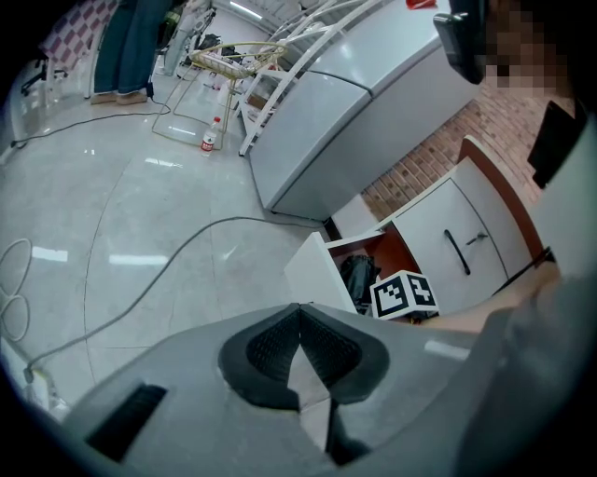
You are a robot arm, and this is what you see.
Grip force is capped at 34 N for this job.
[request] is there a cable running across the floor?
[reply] Yes, a cable runs across the floor.
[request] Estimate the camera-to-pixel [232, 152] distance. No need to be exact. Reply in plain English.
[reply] Maybe 86 centimeters.
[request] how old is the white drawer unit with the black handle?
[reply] Can't tell its age from a photo.
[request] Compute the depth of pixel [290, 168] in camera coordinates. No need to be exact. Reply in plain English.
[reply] 57 centimeters from the camera.
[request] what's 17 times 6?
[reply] It's 102
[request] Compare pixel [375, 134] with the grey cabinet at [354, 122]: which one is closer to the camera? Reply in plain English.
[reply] The grey cabinet at [354, 122] is nearer the lens.
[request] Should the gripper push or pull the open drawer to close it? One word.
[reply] Push
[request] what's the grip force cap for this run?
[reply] The grip force is capped at 34 N.
